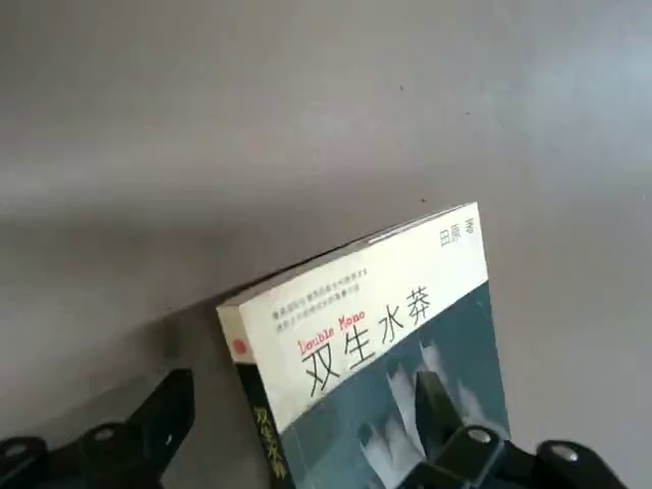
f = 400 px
- Where is the book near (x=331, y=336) left-right relative to the gripper fingers, and how far? Report lengths in cm.
= 1.0 to the right
- Can you tell how far the book is from the camera? Report lengths in cm. Number only.
= 16.3
- Do the fingers need to come up or go down in the wrist cam's view to aim at the book?
= up
